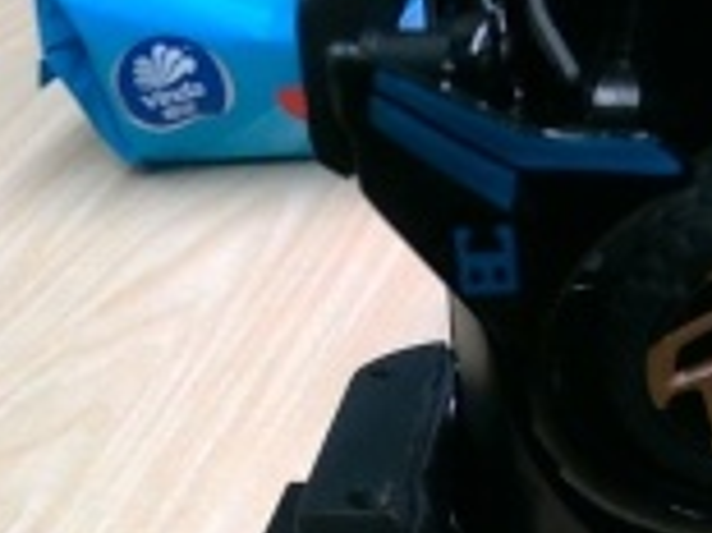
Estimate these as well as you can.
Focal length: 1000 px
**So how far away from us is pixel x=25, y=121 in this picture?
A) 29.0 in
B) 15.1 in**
B) 15.1 in

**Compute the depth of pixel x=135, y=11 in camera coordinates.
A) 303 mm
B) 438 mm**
A) 303 mm

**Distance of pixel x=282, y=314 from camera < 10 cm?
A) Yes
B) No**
B) No

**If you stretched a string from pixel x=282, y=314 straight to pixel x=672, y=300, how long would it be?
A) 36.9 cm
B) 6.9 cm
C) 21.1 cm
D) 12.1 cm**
C) 21.1 cm

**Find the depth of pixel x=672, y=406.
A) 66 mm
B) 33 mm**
A) 66 mm

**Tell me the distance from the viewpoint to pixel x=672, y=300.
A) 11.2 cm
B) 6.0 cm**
B) 6.0 cm

